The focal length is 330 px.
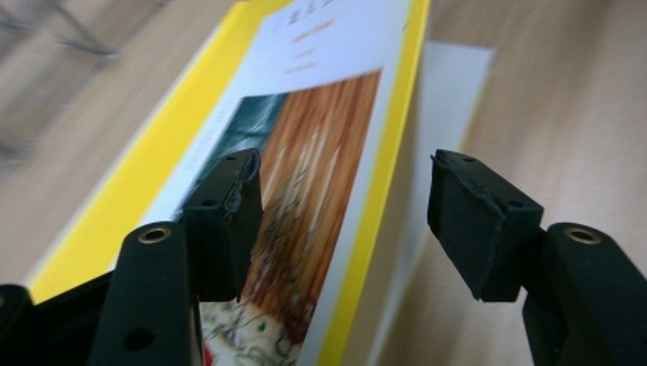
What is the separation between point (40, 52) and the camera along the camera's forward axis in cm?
23.8

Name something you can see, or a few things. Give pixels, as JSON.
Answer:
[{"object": "cover", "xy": [321, 92]}]

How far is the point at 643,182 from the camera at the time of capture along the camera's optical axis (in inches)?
4.93

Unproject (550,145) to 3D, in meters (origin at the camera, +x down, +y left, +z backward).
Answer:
(-0.015, -0.096, -0.138)

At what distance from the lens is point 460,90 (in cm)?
15.8

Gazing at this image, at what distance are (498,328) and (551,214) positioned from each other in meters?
0.049

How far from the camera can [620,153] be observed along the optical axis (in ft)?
0.431

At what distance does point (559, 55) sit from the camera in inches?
6.13

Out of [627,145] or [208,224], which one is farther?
[627,145]

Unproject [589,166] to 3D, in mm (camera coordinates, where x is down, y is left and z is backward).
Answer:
(-6, -108, -131)

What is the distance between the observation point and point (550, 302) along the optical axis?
0.063 meters

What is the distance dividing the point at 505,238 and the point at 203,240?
0.213 ft

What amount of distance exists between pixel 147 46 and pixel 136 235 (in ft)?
0.635

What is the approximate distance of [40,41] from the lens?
0.244 metres

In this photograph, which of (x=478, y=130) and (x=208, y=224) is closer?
(x=208, y=224)

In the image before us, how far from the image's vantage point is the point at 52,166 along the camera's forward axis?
0.187m

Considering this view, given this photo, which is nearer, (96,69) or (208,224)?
(208,224)
